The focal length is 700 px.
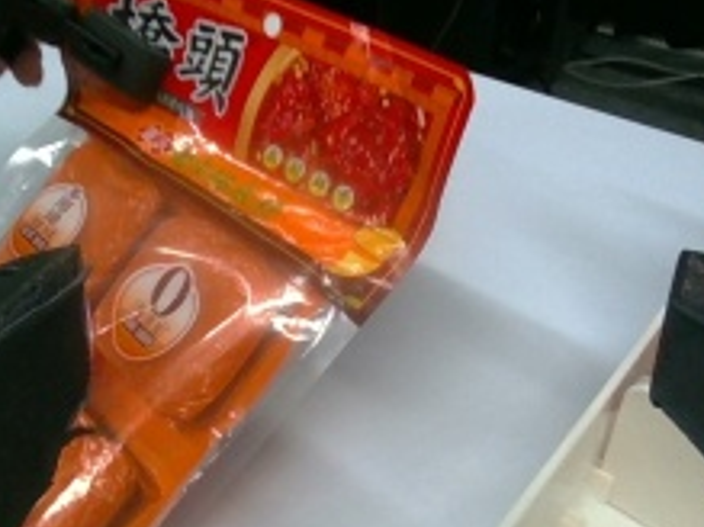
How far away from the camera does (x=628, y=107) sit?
6.070 ft

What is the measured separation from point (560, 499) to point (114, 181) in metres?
0.20

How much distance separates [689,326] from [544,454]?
0.20 metres

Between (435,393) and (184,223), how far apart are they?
0.415 feet

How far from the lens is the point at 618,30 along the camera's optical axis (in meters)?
2.17

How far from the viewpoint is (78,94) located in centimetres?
29.8

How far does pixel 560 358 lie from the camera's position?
0.32 meters

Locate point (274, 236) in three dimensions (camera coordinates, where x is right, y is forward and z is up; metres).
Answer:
(-0.028, 0.246, 0.010)

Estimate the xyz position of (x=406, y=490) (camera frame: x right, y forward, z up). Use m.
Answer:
(0.020, 0.262, -0.084)

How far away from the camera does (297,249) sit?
24.2cm

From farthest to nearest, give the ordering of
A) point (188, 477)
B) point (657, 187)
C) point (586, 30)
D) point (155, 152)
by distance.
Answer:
point (586, 30) > point (657, 187) > point (155, 152) > point (188, 477)

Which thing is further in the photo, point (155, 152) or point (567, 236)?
point (567, 236)

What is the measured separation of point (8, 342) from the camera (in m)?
0.07

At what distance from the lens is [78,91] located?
0.30m

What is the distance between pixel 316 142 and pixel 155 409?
11.1cm

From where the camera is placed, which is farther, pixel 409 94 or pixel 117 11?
pixel 117 11

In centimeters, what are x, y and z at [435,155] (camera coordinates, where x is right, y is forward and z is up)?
(2.8, 23.8, 3.6)

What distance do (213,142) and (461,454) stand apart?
15.6cm

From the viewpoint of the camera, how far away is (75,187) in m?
0.28

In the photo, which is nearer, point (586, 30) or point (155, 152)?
point (155, 152)

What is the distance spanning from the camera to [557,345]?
32.3 centimetres

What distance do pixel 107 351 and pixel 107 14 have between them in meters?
0.14

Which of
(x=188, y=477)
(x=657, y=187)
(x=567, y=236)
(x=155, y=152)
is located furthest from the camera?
(x=657, y=187)
